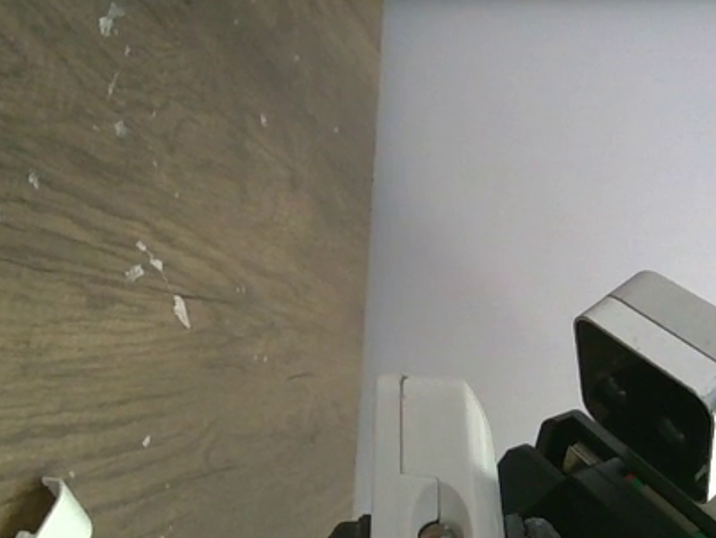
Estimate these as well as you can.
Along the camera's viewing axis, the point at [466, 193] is 822mm out.
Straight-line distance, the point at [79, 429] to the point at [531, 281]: 582mm.
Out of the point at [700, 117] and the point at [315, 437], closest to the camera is the point at [315, 437].
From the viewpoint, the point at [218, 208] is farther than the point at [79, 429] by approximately 128mm.
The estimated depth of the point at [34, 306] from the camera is 283mm.
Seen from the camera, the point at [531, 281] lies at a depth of 793mm.
